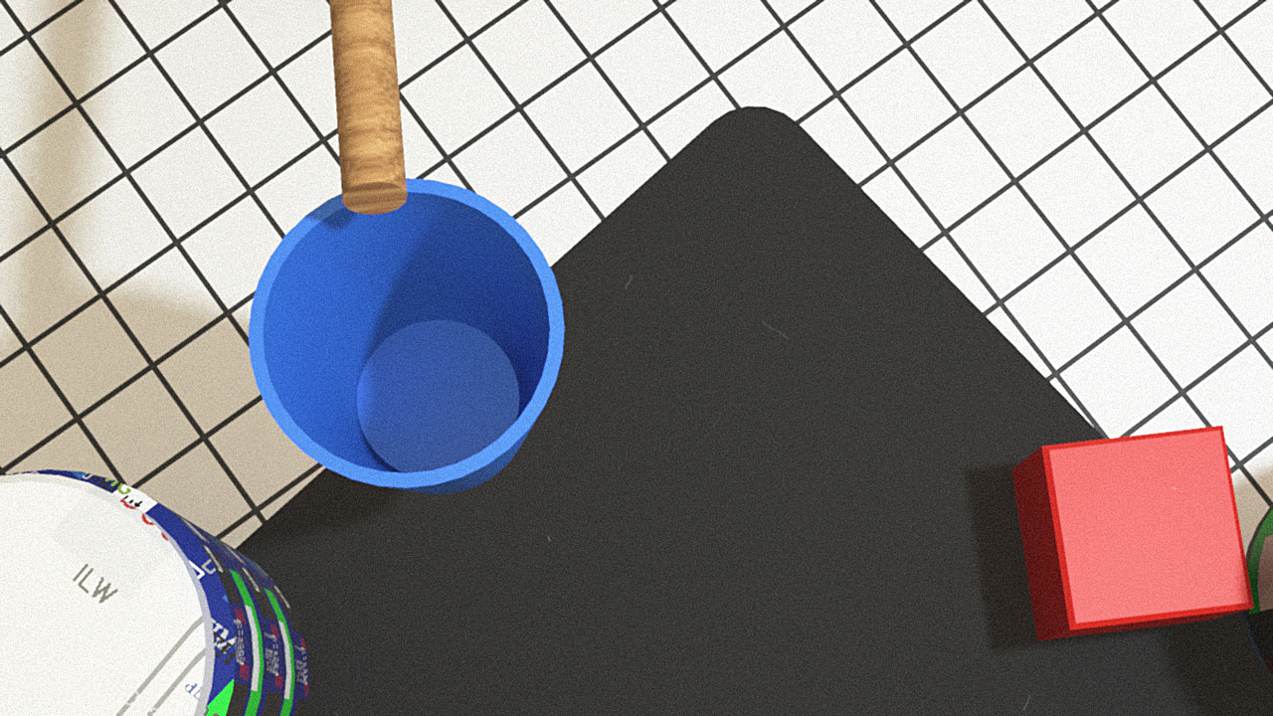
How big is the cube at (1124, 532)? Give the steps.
Physical size: about 6.0 cm
Edges: (1023, 548), (1237, 516)
Size in the image = sqrt((1237 - 1023)^2 + (548 - 516)^2) = 216 px
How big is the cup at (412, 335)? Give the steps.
Physical size: about 6.5 cm
Edges: (264, 270), (548, 395)
Size in the image = sqrt((548 - 264)^2 + (395 - 270)^2) = 310 px
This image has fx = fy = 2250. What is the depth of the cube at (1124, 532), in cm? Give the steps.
Distance = focal length * physical size / size in the image = 2250 * 6.0 / 216 = 62.5 cm
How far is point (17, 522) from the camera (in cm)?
47.0
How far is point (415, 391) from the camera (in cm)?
55.2
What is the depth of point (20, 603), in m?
0.467
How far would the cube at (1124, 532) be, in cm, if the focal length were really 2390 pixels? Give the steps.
Distance = focal length * physical size / size in the image = 2390 * 6.0 / 216 = 66.4 cm
